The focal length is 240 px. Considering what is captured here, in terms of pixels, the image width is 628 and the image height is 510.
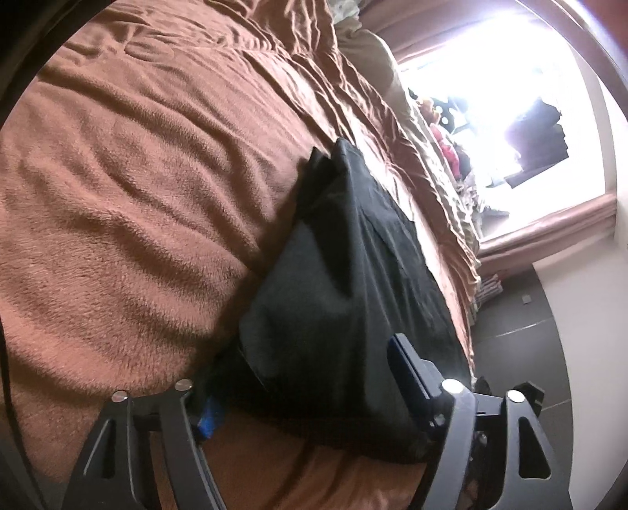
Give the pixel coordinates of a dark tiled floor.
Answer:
(522, 334)

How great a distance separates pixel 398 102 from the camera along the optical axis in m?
0.808

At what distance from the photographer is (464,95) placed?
50.03 inches

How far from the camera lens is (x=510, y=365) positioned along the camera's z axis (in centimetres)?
123.6

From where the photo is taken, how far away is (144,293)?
8.4 cm

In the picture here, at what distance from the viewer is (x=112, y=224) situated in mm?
78

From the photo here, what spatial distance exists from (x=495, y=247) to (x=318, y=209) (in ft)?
6.442

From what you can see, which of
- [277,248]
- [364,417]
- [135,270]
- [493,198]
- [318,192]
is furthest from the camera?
[493,198]

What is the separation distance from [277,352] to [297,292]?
36 millimetres

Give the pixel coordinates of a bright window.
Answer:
(491, 79)

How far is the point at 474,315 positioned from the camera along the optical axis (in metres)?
1.625

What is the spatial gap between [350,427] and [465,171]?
198.0 centimetres

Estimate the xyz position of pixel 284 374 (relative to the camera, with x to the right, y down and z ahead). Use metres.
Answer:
(-0.013, 0.046, 0.100)

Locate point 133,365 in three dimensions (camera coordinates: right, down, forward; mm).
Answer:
(-72, 37, 70)

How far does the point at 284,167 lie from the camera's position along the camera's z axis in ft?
0.665

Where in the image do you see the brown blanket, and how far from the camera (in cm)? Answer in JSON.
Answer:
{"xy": [137, 177], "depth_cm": 9.3}

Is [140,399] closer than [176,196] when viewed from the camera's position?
Yes

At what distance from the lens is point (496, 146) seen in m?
1.502

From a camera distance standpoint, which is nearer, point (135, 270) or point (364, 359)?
point (135, 270)

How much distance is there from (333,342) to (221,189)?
0.375 ft
